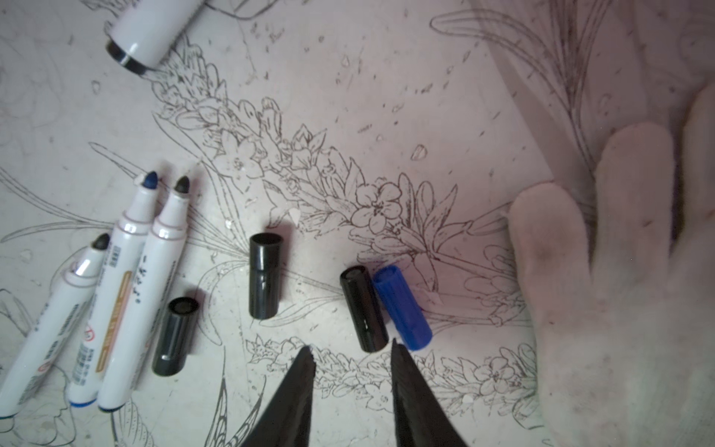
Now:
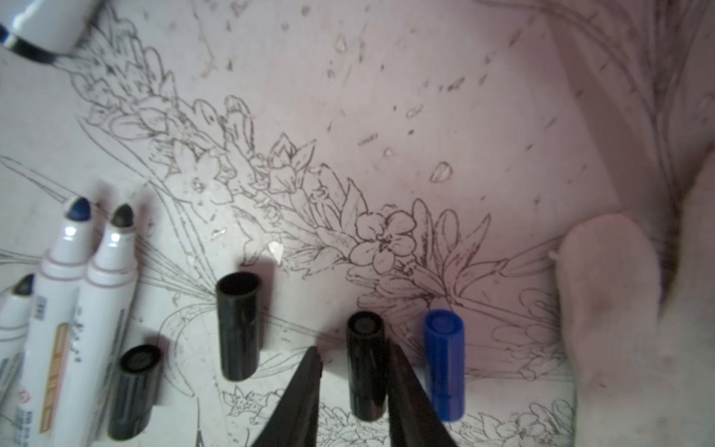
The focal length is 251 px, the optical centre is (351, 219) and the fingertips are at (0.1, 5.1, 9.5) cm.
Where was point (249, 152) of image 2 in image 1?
[277, 138]
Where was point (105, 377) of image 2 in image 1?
[154, 322]
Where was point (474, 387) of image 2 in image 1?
[453, 333]
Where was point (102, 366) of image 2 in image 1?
[153, 310]
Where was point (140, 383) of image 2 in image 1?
[183, 324]
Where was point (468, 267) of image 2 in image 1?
[442, 227]
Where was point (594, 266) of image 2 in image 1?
[535, 222]
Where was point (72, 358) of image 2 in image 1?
[133, 299]
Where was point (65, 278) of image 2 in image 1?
[135, 233]
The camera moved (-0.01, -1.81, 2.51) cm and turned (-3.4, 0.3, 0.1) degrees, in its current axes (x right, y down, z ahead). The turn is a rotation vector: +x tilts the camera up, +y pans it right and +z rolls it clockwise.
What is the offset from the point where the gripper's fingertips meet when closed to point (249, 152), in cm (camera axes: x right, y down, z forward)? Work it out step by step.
Same point in image 1: (277, 138)
Lens distortion: small, but non-square pixels can throw off triangulation
Depth by eye ≈ 7.6 cm
Right of the camera = (x − centre x) × depth ÷ focal length = (249 − 351) × 7.6 ÷ 251 = -3.1 cm
Down from the camera = (y − centre y) × depth ÷ focal length = (152 − 219) × 7.6 ÷ 251 = -2.0 cm
Offset = (right, down, depth) − fingertips = (-3.1, -2.0, 7.6) − (0.1, 5.1, 9.5) = (-3.2, -7.1, -1.9) cm
Between the fingers? no
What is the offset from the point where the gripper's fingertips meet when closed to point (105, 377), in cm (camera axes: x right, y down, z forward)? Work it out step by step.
Same point in image 1: (154, 322)
Lens distortion: small
Corrected for the turn = (154, 322) rotated by (3.4, -0.3, -0.1) degrees = (156, 306)
Shift in y = 306 − 377 = -71 px
Pixels from centre = 306 − 219 = 87 px
Depth = (focal length × move down − pixels from centre × move ahead) ÷ shift = (251 × (-1.81) − 87 × 2.51) ÷ (-71) = (-454.31 − 218.37) ÷ (-71) = -672.68 ÷ (-71) = 9.5 cm
Right of the camera ≈ -9.2 cm
Down from the camera ≈ 5.6 cm
Offset = (right, down, depth) − fingertips = (-9.2, 5.6, 9.5) − (0.1, 5.1, 9.5) = (-9.3, 0.5, 0.0) cm
Between the fingers? no
